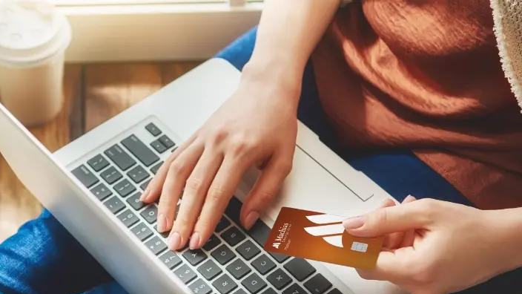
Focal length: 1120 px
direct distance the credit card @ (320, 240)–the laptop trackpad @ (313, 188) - 0.07 m.
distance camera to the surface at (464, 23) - 0.84 m.
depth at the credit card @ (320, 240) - 0.82 m.
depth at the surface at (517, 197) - 0.86 m.
